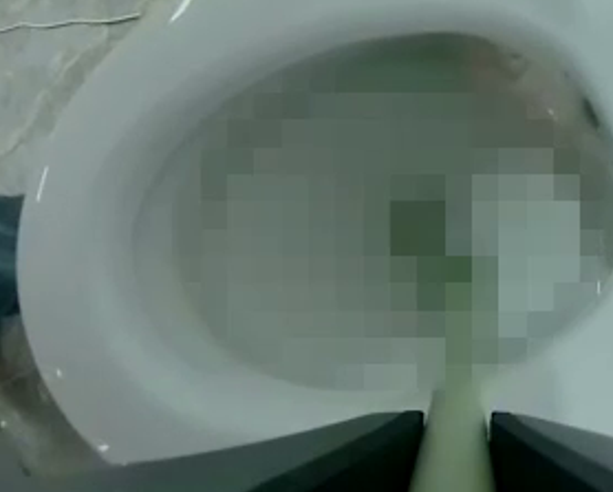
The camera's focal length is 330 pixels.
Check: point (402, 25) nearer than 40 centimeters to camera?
Yes
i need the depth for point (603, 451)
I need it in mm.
49 millimeters
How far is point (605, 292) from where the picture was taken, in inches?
5.5 inches
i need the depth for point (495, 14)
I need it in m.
0.161 meters
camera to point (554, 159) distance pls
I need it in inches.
10.8 inches
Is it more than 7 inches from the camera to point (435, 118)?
Yes
